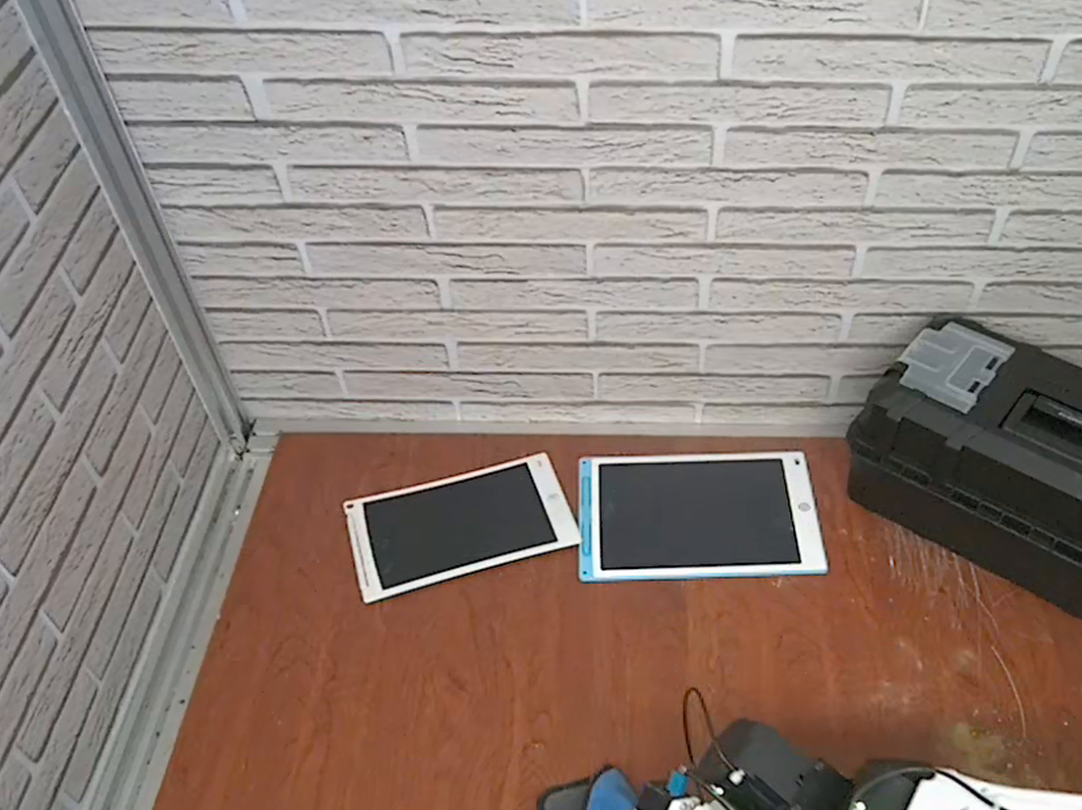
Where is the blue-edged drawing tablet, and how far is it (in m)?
(640, 516), 1.138 m
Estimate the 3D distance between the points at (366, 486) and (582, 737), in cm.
43.4
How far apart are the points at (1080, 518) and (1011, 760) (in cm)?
25.0
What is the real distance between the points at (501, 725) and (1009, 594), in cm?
57.7
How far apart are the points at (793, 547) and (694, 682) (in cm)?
20.9
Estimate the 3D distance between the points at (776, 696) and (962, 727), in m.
0.19
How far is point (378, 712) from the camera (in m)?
0.98
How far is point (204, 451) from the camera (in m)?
1.21
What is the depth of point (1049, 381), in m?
1.04
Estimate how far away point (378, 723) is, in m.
0.97
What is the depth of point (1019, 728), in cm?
97.3
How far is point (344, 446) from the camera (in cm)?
122.1
